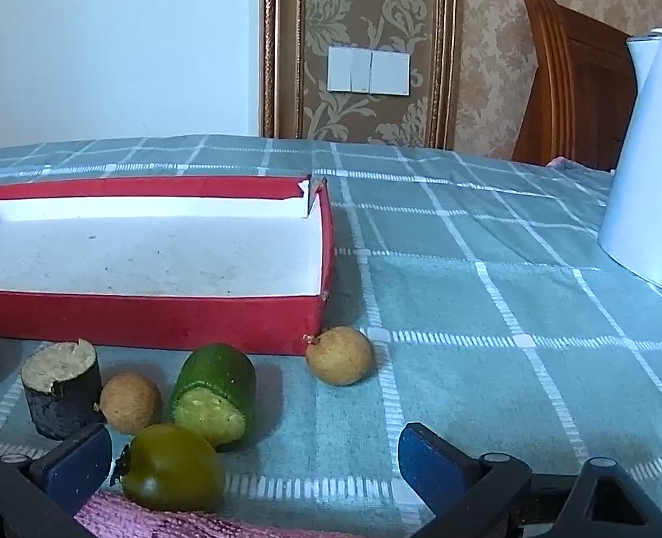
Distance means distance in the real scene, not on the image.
**Question:** How much is the distance from point [480, 364] to point [95, 8]? No need to be exact. Tell me briefly.
**Answer:** My estimate is 91 cm.

**Question:** How much is the distance from point [205, 90] to point [187, 354]? No need to be exact. Tell me briefly.
**Answer:** My estimate is 80 cm.

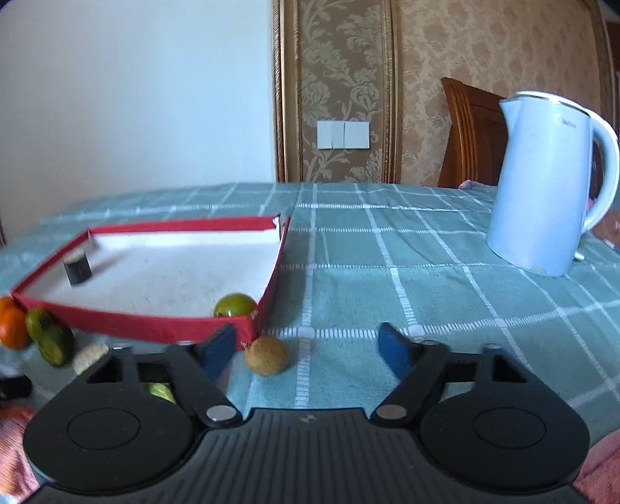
**Question:** How much is the distance from point [97, 153] to point [104, 283]? No need to be exact. Tell me briefly.
**Answer:** My estimate is 77 cm.

**Question:** How much is the distance from point [364, 37] to point [379, 171]? No need to be exact. Tell me briefly.
**Answer:** My estimate is 46 cm.

